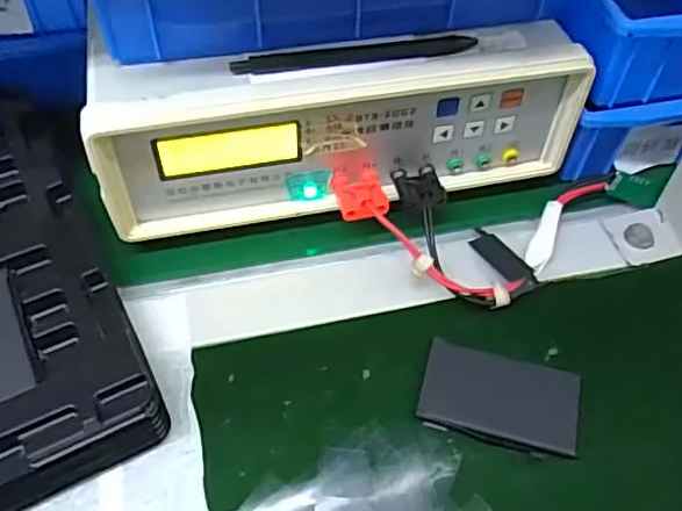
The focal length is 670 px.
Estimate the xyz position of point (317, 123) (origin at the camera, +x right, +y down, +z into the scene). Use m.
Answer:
(-0.013, -0.074, 0.375)

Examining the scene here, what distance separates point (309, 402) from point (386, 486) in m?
0.060

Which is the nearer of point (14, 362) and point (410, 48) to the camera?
point (14, 362)

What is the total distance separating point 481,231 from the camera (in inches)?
16.90

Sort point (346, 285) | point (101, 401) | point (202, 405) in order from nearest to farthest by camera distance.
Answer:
point (101, 401)
point (202, 405)
point (346, 285)

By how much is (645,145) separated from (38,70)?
0.416m

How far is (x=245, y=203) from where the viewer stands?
0.409 meters

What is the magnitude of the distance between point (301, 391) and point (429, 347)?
75 mm

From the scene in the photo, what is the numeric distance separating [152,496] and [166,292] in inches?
4.78

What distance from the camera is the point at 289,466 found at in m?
0.334

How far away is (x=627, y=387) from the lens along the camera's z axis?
1.212 ft

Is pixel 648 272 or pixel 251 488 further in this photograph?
pixel 648 272

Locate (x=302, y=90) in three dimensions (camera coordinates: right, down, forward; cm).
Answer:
(-2.1, -9.0, 36.3)

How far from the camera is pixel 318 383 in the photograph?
0.363m

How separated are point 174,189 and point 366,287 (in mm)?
126

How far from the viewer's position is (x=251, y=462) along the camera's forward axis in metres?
0.334

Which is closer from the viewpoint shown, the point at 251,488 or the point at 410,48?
the point at 251,488

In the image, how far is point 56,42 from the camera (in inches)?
17.73

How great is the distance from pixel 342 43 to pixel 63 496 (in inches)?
10.95

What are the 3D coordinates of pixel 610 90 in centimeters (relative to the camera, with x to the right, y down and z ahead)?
(16.1, -9.9, 39.8)

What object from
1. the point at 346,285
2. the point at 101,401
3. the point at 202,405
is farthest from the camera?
the point at 346,285

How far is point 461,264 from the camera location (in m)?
0.404

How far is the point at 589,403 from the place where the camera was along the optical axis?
14.09 inches
